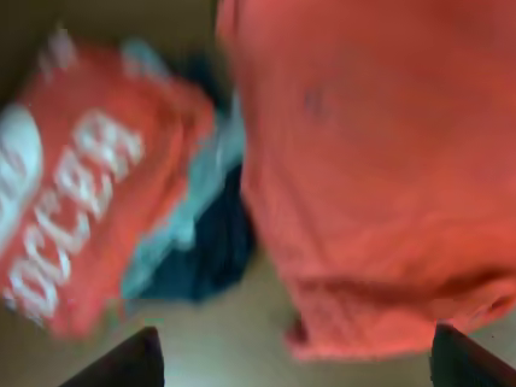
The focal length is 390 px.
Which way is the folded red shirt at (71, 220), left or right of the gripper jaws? Left.
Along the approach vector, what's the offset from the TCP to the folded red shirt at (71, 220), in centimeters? Approximately 23.2 cm.
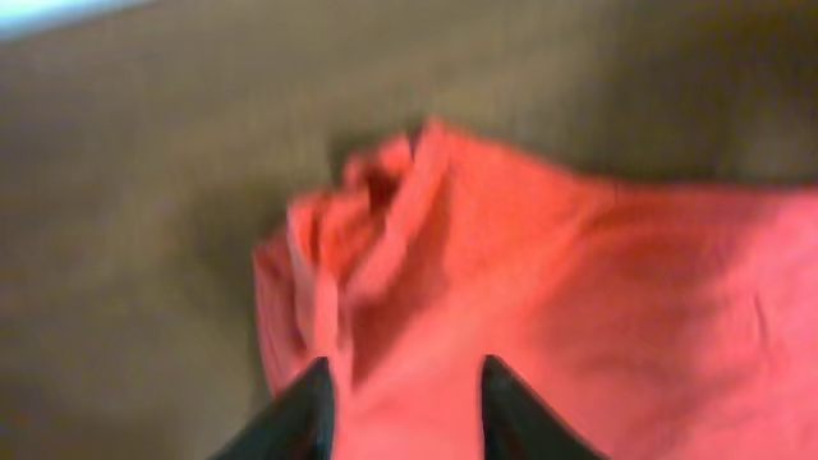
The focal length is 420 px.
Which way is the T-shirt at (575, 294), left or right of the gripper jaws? Right.
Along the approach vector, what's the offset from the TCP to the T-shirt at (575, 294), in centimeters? Approximately 14.4 cm.
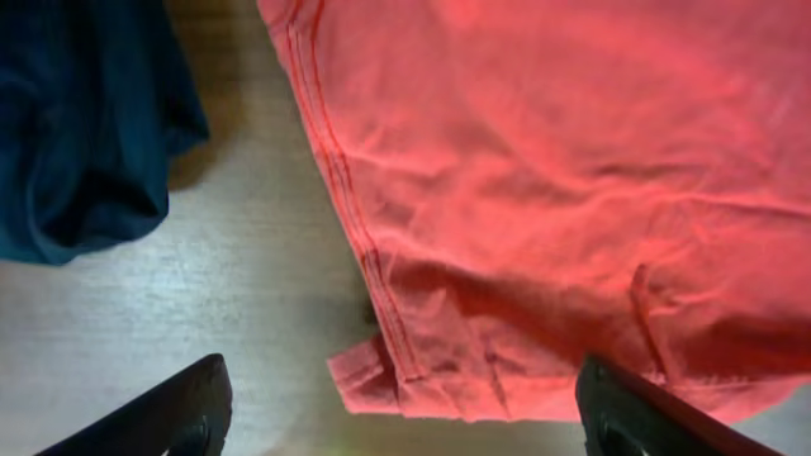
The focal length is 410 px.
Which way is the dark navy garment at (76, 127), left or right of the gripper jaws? Left.
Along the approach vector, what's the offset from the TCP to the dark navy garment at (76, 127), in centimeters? Approximately 6.3 cm.
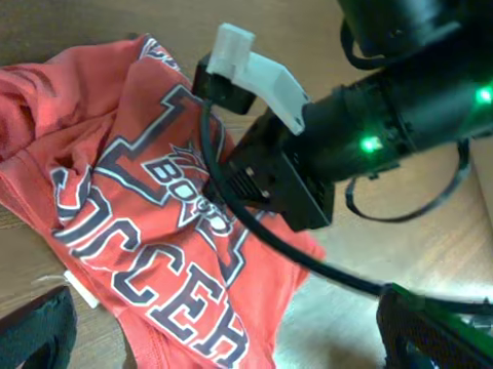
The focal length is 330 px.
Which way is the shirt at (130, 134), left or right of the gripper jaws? Left.
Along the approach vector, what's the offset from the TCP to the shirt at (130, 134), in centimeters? Approximately 15.9 cm.
